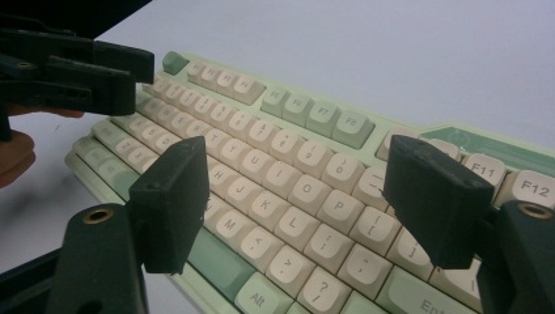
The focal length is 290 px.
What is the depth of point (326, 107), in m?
0.170
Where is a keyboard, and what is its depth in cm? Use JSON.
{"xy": [305, 249], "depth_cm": 13.4}
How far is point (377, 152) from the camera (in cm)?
15.4
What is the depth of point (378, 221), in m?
0.130
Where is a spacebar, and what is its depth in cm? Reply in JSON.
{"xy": [223, 266], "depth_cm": 13.9}
